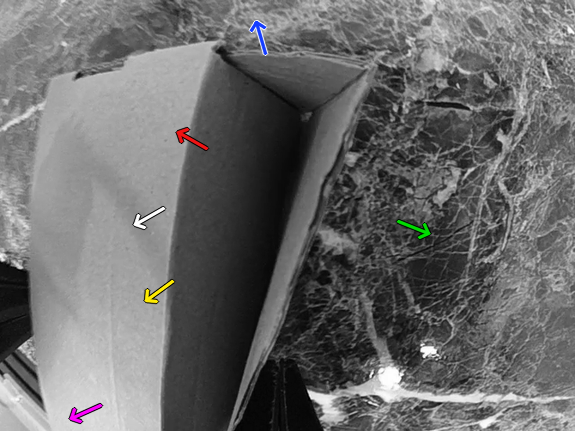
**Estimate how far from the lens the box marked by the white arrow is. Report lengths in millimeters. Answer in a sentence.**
The box marked by the white arrow sits about 73 millimetres away.

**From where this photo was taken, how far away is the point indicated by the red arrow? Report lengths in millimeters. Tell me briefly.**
Close to 68 millimetres.

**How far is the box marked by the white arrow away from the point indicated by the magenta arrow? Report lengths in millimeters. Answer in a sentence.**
That's roughly 110 millimetres.

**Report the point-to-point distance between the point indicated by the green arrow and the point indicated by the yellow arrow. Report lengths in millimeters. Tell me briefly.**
About 95 millimetres apart.

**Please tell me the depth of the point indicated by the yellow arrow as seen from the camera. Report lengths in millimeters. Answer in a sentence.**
It's about 73 millimetres away.

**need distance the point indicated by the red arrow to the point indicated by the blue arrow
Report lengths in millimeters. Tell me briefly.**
Around 82 millimetres.

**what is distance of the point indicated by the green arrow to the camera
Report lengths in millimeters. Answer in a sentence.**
I'd estimate 103 millimetres.

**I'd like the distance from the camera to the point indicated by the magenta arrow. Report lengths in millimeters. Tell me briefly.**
Roughly 97 millimetres.

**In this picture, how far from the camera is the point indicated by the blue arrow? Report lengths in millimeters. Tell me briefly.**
117 millimetres from the camera.

